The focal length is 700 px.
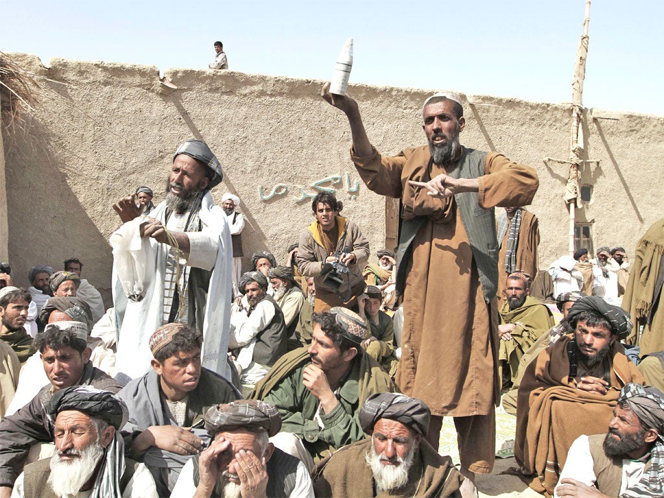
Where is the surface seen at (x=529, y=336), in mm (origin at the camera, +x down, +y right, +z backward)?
(842, 1893, -6730)

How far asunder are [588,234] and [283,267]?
23.3ft

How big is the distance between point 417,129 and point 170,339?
859cm

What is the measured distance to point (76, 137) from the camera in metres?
9.67

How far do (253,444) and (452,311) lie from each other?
47.2 inches

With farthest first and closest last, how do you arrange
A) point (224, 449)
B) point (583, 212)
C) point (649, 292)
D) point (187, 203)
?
point (583, 212) > point (649, 292) > point (187, 203) > point (224, 449)

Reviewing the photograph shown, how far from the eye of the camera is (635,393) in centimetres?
353

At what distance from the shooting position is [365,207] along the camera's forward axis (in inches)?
443

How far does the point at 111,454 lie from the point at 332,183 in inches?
330

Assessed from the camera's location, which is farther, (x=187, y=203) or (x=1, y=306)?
(x=1, y=306)

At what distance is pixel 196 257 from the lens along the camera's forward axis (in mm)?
3852

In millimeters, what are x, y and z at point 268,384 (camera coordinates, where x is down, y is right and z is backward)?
(752, -350, -3889)

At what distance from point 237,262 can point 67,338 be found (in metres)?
6.63

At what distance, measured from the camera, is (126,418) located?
3.08 metres

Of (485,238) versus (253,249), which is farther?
(253,249)

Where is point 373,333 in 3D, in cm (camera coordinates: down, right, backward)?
(82, 41, -682)

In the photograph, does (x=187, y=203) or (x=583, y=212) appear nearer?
(x=187, y=203)

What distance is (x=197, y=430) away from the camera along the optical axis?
3.34m

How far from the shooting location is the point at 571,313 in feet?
14.6

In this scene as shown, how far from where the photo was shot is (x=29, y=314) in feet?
21.1

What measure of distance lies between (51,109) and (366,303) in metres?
5.51

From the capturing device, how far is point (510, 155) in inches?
480

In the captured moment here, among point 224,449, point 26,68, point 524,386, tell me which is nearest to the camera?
point 224,449
